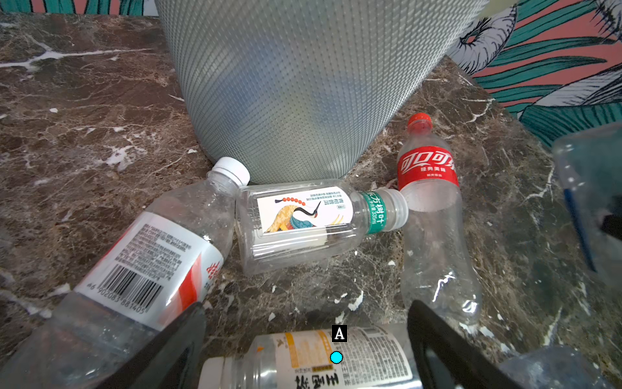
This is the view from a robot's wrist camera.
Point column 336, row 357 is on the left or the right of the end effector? To bring the tool in line with point column 336, row 357, nudge it right.
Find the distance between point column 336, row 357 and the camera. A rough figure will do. From the lens, point column 336, row 357 is about 13 cm away.
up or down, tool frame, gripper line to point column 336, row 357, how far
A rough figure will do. To bring the jaws onto point column 336, row 357 vertically in the wrist view, the gripper should travel 6 cm down.
